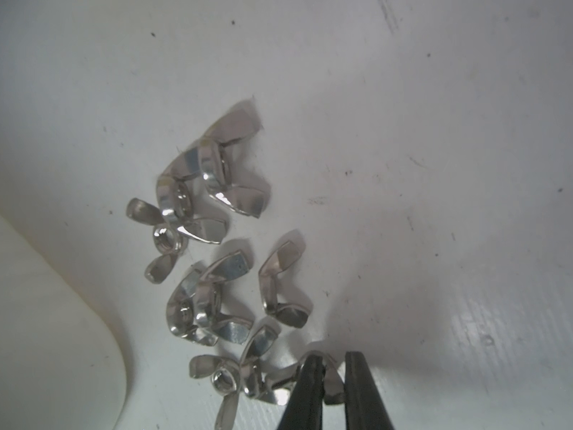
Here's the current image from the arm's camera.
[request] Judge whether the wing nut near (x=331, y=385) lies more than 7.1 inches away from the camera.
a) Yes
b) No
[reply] b)
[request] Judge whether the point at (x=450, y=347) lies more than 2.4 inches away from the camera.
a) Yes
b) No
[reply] a)
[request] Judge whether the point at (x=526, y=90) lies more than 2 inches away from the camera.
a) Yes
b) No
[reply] a)
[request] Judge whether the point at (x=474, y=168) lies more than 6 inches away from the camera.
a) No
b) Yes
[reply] a)
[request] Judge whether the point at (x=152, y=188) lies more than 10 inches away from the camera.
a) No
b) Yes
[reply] a)
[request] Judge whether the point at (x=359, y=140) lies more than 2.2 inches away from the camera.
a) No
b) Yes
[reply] b)
